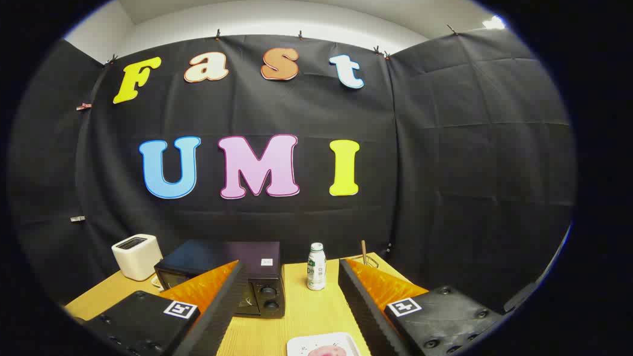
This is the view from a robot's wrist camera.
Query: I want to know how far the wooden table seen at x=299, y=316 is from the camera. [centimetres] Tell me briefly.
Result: The wooden table seen at x=299, y=316 sits 41.8 cm from the camera.
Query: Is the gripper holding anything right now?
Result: No, nothing
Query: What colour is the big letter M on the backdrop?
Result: Pinkish purple
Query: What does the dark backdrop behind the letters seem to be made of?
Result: It seems to be made of fabric, with visible creases and folds.
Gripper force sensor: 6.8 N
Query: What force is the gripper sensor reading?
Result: The gripper force sensor reads 6.8 N.
